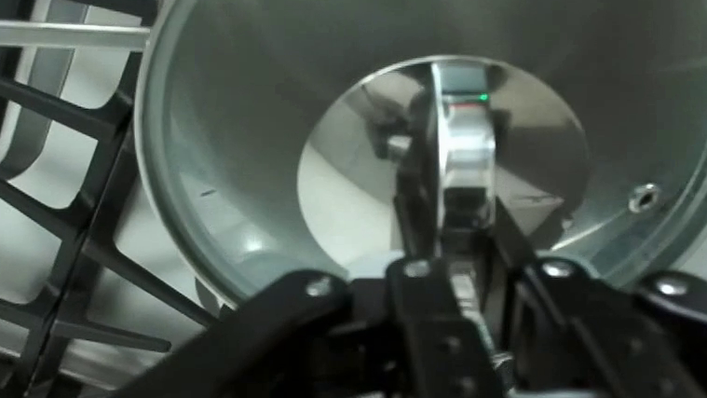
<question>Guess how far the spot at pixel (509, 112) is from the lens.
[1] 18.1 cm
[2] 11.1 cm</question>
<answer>1</answer>
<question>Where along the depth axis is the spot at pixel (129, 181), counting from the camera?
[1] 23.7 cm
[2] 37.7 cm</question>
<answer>2</answer>
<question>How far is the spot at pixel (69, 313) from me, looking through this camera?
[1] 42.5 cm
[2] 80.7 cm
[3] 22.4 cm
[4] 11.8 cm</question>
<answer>1</answer>
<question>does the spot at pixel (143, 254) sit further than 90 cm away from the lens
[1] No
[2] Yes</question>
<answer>1</answer>
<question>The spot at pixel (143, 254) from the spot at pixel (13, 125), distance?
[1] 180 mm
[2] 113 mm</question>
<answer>2</answer>
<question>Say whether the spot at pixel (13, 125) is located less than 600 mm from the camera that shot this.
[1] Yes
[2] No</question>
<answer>1</answer>
